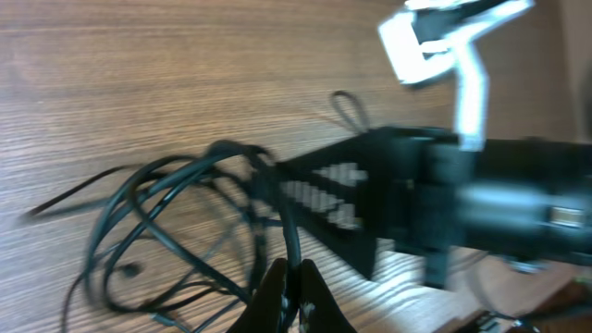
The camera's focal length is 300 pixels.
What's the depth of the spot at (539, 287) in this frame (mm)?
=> 565 mm
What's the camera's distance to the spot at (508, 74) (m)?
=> 0.528 m
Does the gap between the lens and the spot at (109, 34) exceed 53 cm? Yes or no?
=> No
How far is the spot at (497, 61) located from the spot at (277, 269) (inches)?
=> 23.5 in
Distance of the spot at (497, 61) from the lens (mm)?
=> 514 mm
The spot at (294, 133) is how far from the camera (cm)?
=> 33.8 cm
